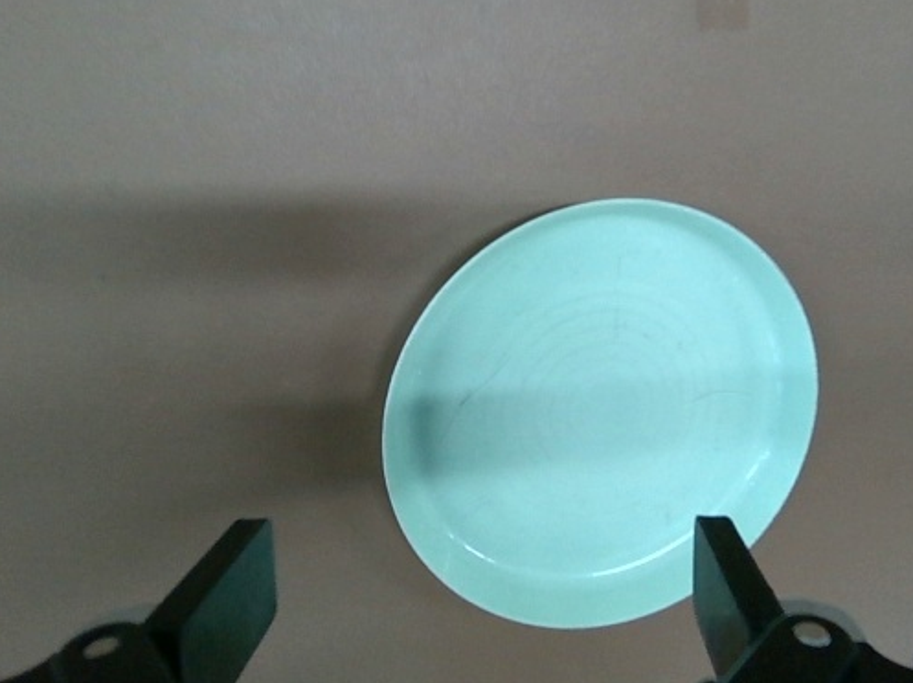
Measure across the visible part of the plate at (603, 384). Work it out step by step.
True span: about 18.6 cm
Opposite edges: (421, 556), (775, 267)
Span in pixels = sqrt((775 - 421)^2 + (556 - 267)^2) = 457 px
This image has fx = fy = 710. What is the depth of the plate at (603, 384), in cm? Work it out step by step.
Distance from the camera = focal length * true span / span in pixels = 710 * 18.6 / 457 = 28.9 cm
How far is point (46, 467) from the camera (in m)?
0.255
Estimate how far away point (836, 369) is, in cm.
33.0
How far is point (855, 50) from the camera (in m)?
0.296
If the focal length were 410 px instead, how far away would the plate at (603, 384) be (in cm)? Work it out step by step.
Distance from the camera = focal length * true span / span in pixels = 410 * 18.6 / 457 = 16.7 cm
